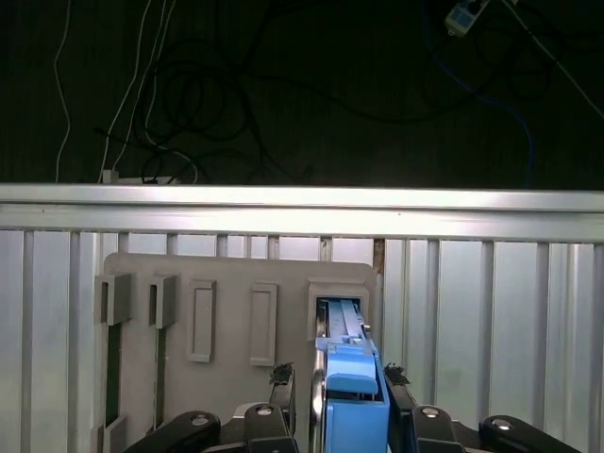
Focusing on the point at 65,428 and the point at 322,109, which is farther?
the point at 322,109

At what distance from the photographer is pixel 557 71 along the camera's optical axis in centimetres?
106.8

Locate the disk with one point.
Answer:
(351,401)

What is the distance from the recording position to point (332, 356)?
14.2cm

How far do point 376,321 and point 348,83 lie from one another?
96.9 centimetres

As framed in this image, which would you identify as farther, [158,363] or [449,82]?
[449,82]

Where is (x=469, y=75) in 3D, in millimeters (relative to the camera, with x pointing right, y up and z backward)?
(490, 456, -1081)

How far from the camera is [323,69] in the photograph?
3.636 feet

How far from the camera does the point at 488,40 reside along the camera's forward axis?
1076 mm

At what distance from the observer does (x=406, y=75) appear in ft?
3.58

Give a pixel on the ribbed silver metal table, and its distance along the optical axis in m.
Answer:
(491, 312), 0.275 m

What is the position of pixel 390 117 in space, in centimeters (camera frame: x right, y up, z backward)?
(26.0, 33.5, -109.6)

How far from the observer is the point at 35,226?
0.30 m

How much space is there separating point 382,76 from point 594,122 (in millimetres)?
622

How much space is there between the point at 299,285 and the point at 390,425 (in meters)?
0.16

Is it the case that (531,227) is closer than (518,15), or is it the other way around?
(531,227)

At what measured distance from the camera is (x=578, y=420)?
10.67 inches

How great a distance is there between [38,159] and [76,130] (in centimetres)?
15.8

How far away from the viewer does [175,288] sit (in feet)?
0.91
